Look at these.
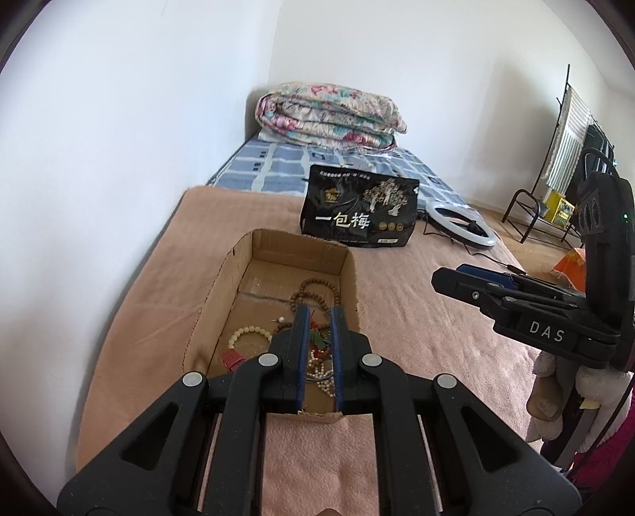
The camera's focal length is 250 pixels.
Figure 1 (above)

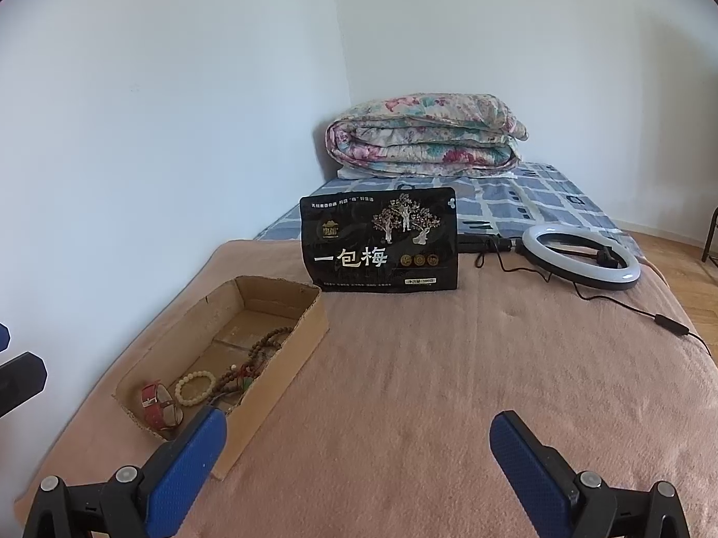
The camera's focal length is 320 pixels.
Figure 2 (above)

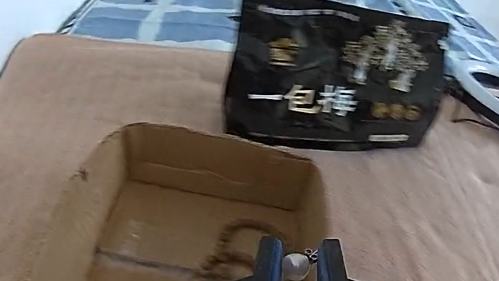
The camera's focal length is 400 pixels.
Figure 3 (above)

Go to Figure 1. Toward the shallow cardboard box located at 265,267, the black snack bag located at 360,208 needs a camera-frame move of 7 in to the left, 4 in down and 3 in back.
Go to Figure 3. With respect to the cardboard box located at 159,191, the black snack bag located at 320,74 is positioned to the right in the frame.
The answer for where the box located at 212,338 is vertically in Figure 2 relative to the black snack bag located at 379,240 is down.
